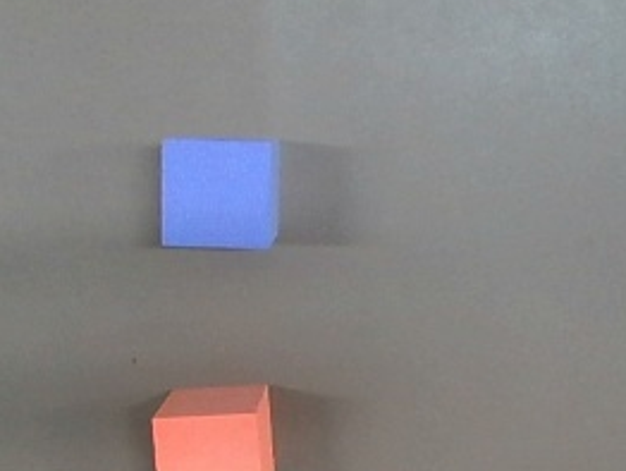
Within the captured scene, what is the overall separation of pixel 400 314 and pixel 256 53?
0.601ft

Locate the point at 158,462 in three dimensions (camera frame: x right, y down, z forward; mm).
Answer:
(-89, 133, 543)

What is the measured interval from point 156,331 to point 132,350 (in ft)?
0.067

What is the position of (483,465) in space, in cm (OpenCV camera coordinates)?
(11.2, 15.0, 59.4)

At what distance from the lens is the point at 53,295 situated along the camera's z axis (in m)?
0.598

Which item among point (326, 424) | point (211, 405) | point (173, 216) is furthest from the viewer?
point (326, 424)

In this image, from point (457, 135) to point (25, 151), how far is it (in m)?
0.266

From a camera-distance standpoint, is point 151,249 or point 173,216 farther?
point 151,249

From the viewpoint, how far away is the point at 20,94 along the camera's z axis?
0.581 m

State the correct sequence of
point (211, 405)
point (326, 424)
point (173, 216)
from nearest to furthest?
point (173, 216)
point (211, 405)
point (326, 424)

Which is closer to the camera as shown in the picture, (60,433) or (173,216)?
(173,216)

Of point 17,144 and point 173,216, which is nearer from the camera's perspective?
point 173,216

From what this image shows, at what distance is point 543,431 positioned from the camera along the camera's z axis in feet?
1.927

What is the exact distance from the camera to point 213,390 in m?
0.594

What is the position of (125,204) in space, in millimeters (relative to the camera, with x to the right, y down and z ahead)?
(-116, -19, 586)

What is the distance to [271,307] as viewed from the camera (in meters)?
0.589

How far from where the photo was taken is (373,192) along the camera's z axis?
1.881ft

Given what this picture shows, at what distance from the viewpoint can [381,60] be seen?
56.2 cm

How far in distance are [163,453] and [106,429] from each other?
8.2cm

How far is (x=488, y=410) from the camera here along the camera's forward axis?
1.929 feet

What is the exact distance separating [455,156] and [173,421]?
0.759 ft

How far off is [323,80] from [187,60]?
8.3cm

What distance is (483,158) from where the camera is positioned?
56.5 centimetres
